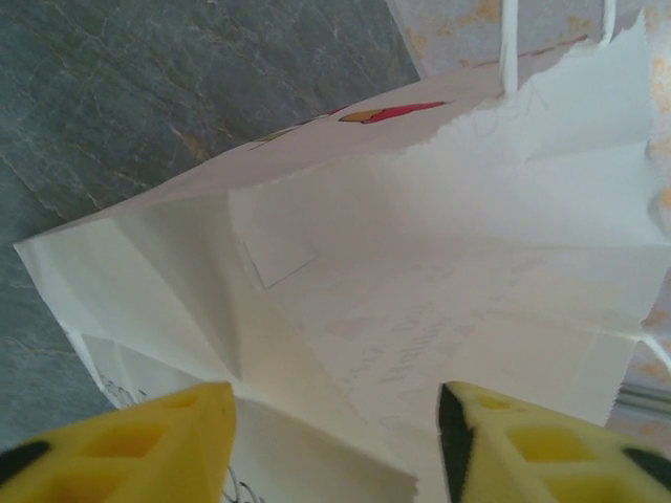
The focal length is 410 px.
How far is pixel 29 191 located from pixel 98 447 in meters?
0.243

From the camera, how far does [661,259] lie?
0.184 meters

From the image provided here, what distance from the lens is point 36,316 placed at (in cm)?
25.1

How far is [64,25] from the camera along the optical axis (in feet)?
0.862

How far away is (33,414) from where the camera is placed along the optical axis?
0.821 ft

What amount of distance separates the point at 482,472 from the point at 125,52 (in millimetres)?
329

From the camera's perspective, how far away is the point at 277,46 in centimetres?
37.2

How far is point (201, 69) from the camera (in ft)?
1.062

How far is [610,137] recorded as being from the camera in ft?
0.600

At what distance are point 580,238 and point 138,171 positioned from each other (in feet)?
0.928

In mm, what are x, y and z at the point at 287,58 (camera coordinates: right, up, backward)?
(-39, 180, -380)

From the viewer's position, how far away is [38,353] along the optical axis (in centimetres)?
25.2

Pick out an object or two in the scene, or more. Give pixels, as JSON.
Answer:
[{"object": "white paper bag", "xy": [419, 263]}]

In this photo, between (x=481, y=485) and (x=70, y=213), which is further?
(x=70, y=213)

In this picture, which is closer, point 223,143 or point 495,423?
point 495,423

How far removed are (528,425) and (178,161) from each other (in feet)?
0.984

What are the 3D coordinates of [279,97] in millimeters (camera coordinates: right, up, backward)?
(-46, 140, -373)

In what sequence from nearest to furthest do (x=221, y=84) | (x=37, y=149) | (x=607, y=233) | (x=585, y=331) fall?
(x=585, y=331) < (x=607, y=233) < (x=37, y=149) < (x=221, y=84)
